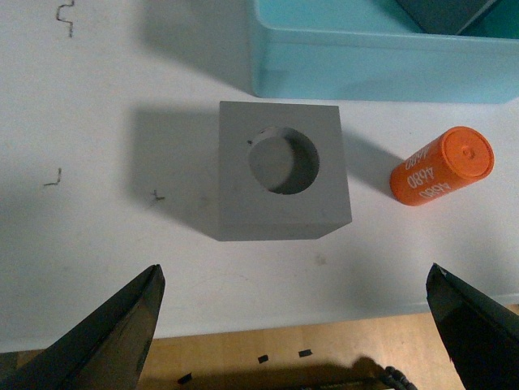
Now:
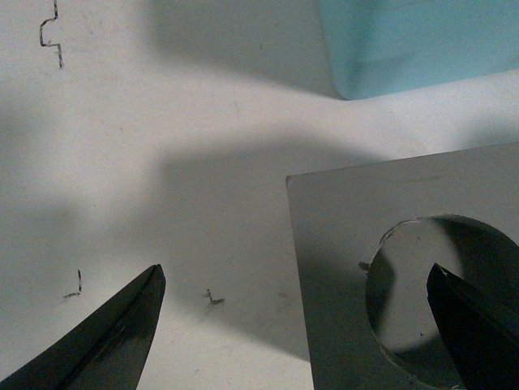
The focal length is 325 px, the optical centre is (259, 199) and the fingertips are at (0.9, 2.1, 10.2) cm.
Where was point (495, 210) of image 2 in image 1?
[308, 128]
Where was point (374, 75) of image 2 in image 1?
[271, 80]
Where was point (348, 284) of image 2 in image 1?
[241, 148]
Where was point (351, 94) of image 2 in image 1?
[259, 92]
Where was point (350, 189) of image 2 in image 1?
[248, 110]
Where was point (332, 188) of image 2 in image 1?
[240, 109]
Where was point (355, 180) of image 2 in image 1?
[251, 107]
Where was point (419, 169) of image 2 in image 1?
[279, 108]
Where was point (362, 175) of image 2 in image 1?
[254, 106]
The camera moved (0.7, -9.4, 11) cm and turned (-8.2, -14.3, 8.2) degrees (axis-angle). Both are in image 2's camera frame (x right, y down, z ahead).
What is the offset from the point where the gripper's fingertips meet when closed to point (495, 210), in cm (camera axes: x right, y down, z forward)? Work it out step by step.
Match in image 1: (308, 128)
Lens distortion: small
Corrected for the turn = (308, 128) rotated by (8.2, 14.3, -8.2) degrees = (385, 57)
Disparity in y = 57 - 210 = -153 px
Pixels from centre = 57 - 199 = -142 px
Depth = (focal length · move down - pixels from centre · move ahead) / disparity = (325 · (-9.4) - (-142) · 11) / (-153) = (-3055 - (-1562)) / (-153) = -1493 / (-153) = 9.8 cm
Right of the camera = (x - centre x) · depth / focal length = (495 - 259) · 9.8 / 325 = 7.1 cm
Down from the camera = (y - centre y) · depth / focal length = (210 - 199) · 9.8 / 325 = 0.3 cm
Offset = (right, down, depth) - fingertips = (7.1, 0.3, 9.8) - (0.9, 2.1, 10.2) = (6.2, -1.8, -0.4) cm
Between the fingers? no
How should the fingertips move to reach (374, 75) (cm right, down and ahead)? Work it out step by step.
Match in image 1: (271, 80)
Lens distortion: small
Corrected for the turn = (271, 80) rotated by (8.2, 14.3, -8.2) degrees = (335, 12)
Disparity in y = 12 - 75 = -63 px
Pixels from centre = 12 - 199 = -187 px
Depth = (focal length · move down - pixels from centre · move ahead) / disparity = (325 · (-9.4) - (-187) · 11) / (-63) = (-3055 - (-2057)) / (-63) = -998 / (-63) = 15.8 cm
Right of the camera = (x - centre x) · depth / focal length = (374 - 259) · 15.8 / 325 = 5.6 cm
Down from the camera = (y - centre y) · depth / focal length = (75 - 199) · 15.8 / 325 = -6.0 cm
Offset = (right, down, depth) - fingertips = (5.6, -6.0, 15.8) - (0.9, 2.1, 10.2) = (4.7, -8.1, 5.6) cm
Between the fingers? no
